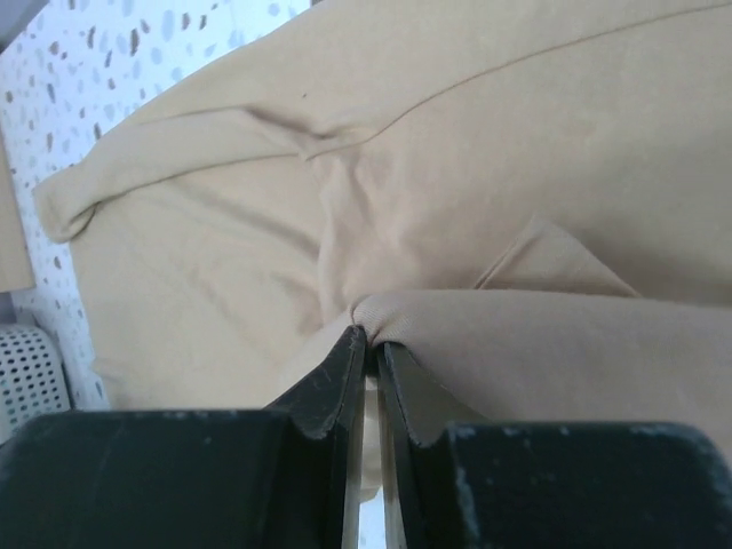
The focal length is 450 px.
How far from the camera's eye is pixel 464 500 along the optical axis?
0.099ft

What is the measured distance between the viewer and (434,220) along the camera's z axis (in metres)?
0.222

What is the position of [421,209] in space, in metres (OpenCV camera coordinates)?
(0.023, -0.036, 0.225)

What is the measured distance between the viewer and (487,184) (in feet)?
0.667

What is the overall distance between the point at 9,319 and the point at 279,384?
0.583m

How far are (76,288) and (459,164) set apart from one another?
1.602 ft

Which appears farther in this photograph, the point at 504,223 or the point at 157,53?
the point at 157,53

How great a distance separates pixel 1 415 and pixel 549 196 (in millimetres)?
622

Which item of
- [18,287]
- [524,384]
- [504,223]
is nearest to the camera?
[524,384]

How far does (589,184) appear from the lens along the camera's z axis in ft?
0.586

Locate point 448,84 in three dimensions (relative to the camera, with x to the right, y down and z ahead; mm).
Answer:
(34, -91, 206)

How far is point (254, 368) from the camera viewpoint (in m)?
0.329

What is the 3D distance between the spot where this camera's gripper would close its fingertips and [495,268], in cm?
7.9

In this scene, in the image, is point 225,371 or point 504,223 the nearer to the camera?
point 504,223

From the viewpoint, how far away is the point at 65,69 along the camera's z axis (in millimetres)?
427

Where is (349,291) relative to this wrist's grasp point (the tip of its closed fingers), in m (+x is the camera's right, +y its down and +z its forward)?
(-0.013, -0.013, 0.096)

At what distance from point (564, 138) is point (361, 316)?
11.1 centimetres

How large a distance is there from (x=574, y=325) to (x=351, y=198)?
13.6 cm

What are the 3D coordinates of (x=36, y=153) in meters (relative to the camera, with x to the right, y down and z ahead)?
(-0.386, -0.145, 0.506)

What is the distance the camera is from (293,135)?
265mm

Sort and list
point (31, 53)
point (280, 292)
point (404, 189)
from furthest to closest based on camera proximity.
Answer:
point (31, 53) > point (280, 292) > point (404, 189)

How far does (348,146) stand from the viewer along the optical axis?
0.246 meters

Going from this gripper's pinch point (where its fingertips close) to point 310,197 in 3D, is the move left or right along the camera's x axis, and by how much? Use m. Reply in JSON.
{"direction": "left", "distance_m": 0.037}

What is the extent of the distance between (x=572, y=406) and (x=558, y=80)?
0.126m

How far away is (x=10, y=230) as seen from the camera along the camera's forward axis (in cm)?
56.5

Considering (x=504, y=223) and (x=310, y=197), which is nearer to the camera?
(x=504, y=223)

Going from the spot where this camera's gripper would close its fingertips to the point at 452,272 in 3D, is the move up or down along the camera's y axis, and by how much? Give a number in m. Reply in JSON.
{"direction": "up", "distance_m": 0.022}
